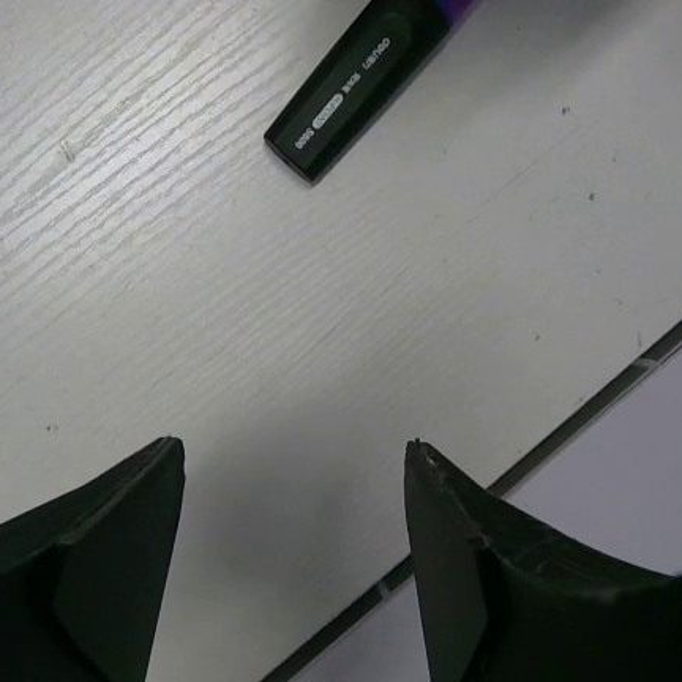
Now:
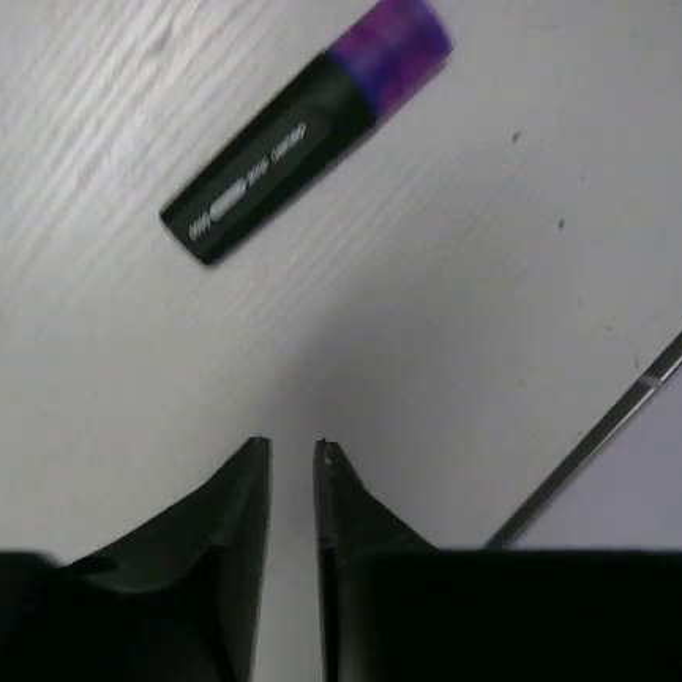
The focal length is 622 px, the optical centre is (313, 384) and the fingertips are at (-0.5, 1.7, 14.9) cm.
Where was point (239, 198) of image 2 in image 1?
[337, 106]
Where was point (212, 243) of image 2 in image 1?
[317, 153]
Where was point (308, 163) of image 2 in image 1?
[392, 75]
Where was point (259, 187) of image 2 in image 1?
[355, 93]
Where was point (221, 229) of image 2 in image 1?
[325, 137]
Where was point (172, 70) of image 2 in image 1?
out of view
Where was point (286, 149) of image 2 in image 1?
[374, 60]
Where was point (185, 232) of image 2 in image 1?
[291, 146]
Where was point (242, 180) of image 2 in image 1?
[338, 94]
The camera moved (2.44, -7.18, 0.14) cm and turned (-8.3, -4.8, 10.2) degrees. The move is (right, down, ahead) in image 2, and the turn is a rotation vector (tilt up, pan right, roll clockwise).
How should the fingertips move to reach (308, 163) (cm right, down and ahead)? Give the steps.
Same point in image 1: (392, 75)
Lens distortion: small
Without the rotation = (392, 75) rotated by (8.3, 4.8, -10.2) degrees = (384, -66)
Shift in y = -66 - 163 = -229 px
Pixels from centre = -66 - 384 = -450 px
Depth = (focal length * move down - pixels from centre * move ahead) / shift = (622 * (-7.18) - (-450) * 0.14) / (-229) = (-4465.96 - (-63)) / (-229) = -4402.96 / (-229) = 19.2 cm
Right of the camera = (x - centre x) * depth / focal length = (308 - 313) * 19.2 / 622 = -0.2 cm
Down from the camera = (y - centre y) * depth / focal length = (163 - 384) * 19.2 / 622 = -6.8 cm
Offset = (right, down, depth) - fingertips = (-0.2, -6.8, 19.2) - (-0.5, 1.7, 14.9) = (0.3, -8.5, 4.3) cm
If I closed now, would that point be between the fingertips? no
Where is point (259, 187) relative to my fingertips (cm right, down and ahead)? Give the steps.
Same point in image 1: (355, 93)
Lens distortion: small
Without the rotation = (355, 93) rotated by (8.3, 4.8, -10.2) degrees = (348, -36)
Shift in y = -36 - 187 = -223 px
Pixels from centre = -36 - 384 = -420 px
Depth = (focal length * move down - pixels from centre * move ahead) / shift = (622 * (-7.18) - (-420) * 0.14) / (-223) = (-4465.96 - (-58.8)) / (-223) = -4407.16 / (-223) = 19.8 cm
Right of the camera = (x - centre x) * depth / focal length = (259 - 313) * 19.8 / 622 = -1.7 cm
Down from the camera = (y - centre y) * depth / focal length = (187 - 384) * 19.8 / 622 = -6.3 cm
Offset = (right, down, depth) - fingertips = (-1.7, -6.3, 19.8) - (-0.5, 1.7, 14.9) = (-1.2, -8.0, 4.9) cm
If I closed now, would that point be between the fingertips? no
